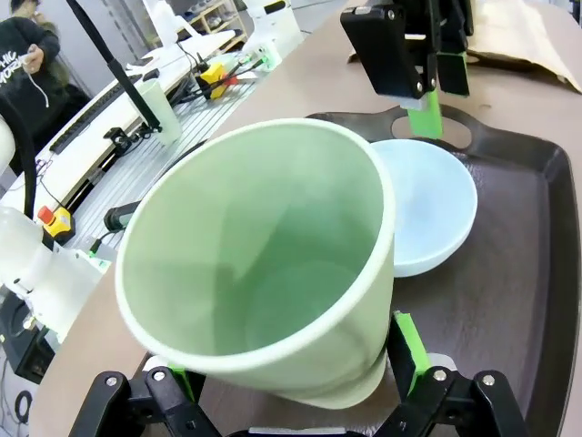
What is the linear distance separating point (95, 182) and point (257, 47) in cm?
58.9

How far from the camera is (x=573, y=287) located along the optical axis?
0.166 m

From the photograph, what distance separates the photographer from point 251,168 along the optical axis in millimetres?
122

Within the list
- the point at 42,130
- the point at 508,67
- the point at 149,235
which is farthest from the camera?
the point at 42,130

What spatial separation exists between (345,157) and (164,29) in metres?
1.061

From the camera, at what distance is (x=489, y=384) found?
8.1 cm

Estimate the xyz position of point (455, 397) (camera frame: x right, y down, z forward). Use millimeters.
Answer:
(50, 53, 84)

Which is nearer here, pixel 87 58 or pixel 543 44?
pixel 543 44

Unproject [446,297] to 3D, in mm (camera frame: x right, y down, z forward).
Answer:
(108, 51, 216)

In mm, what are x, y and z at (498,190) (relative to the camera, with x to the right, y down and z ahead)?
(182, -32, 256)

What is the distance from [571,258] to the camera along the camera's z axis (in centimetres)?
17.9

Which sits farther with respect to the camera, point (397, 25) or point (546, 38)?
point (546, 38)

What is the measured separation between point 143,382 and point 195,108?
901mm

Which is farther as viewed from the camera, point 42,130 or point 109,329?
point 42,130

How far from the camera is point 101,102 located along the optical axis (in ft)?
3.368

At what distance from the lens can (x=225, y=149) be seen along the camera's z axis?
11.4cm

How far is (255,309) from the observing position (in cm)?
15.1

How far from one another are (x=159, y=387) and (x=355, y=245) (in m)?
0.091

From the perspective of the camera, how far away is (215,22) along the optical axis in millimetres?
2853

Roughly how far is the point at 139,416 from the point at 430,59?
0.219 m

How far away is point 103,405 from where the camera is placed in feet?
0.238

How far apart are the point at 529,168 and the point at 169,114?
757 millimetres

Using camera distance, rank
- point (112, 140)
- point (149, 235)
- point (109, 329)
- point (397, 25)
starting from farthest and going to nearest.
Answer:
point (112, 140), point (109, 329), point (397, 25), point (149, 235)
